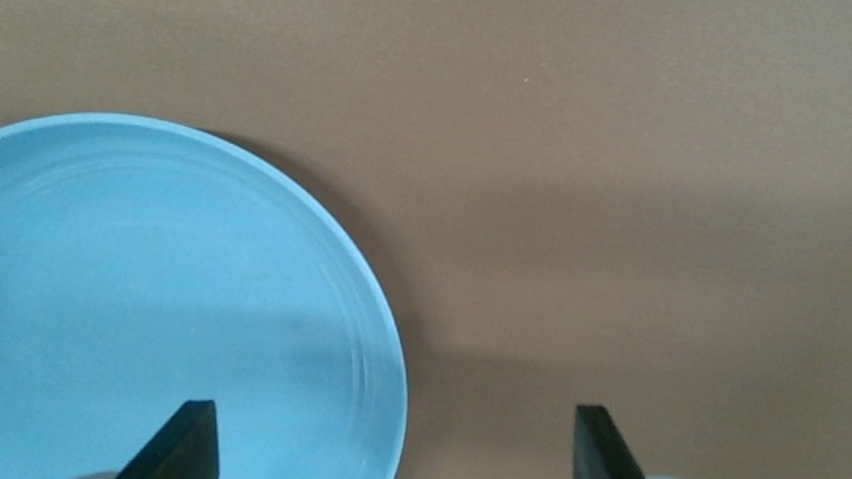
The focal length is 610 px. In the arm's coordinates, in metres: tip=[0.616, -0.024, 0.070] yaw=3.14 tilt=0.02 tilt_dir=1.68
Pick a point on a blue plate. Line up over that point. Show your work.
Blue plate: at (130, 269)
Going straight down, the gripper lands at: (411, 325)
Gap right in the image ≈ -0.105 m
Gap up in the image ≈ 0.025 m
Image right, in the arm's axes = (cos(yaw), sin(yaw)) = (cos(3.14), sin(3.14)) = (-1.000, 0.002)
Image up, in the arm's axes = (-sin(yaw), cos(yaw)) = (-0.002, -1.000)
Move = gap right × image right + gap up × image up = -0.105 × (-1.000, 0.002) + 0.025 × (-0.002, -1.000) = (0.105, -0.025) m
New position = tip + move = (0.616, -0.024) + (0.105, -0.025) = (0.721, -0.049) m
Length of the move = √(0.105² + (-0.025)²) = 0.108 m
Lined up before the move (within 0.02 m)? 0.108 ≥ 0.02, so no
